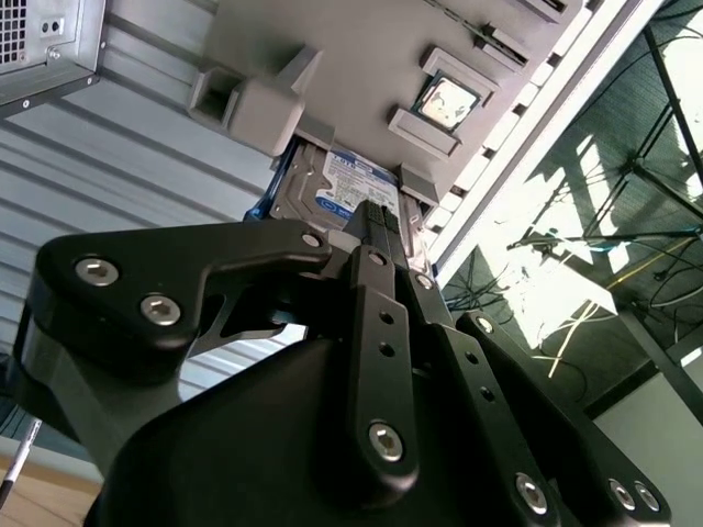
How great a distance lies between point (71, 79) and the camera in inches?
11.82

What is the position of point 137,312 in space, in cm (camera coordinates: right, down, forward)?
(-3.3, 0.8, 6.7)

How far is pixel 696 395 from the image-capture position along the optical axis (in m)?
1.07

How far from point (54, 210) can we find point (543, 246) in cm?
128.7

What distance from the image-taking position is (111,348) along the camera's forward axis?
6.6 centimetres

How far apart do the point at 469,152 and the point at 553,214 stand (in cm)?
108.7

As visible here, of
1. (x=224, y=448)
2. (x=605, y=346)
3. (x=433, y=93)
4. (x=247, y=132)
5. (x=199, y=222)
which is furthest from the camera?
(x=605, y=346)

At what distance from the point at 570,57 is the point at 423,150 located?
12.4 centimetres

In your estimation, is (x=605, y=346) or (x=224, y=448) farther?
(x=605, y=346)

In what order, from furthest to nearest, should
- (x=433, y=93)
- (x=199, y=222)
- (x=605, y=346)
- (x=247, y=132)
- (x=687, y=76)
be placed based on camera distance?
1. (x=605, y=346)
2. (x=687, y=76)
3. (x=199, y=222)
4. (x=433, y=93)
5. (x=247, y=132)

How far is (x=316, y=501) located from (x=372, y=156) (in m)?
0.32

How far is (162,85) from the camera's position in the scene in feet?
1.11

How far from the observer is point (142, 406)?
6.6 centimetres

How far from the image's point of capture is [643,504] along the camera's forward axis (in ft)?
0.25

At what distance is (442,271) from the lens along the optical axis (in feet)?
1.38

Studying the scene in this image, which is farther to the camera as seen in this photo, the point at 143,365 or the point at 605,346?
the point at 605,346

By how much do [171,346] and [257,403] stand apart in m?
0.02

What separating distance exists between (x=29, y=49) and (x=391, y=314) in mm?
306

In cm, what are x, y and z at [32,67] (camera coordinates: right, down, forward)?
(-20.6, -12.6, 27.8)

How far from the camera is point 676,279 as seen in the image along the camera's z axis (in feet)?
4.55

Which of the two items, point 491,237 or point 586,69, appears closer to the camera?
point 586,69

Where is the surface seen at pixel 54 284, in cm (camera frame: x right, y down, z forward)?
(-4.5, 0.4, 6.6)

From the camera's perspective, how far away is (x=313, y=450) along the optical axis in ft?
0.21
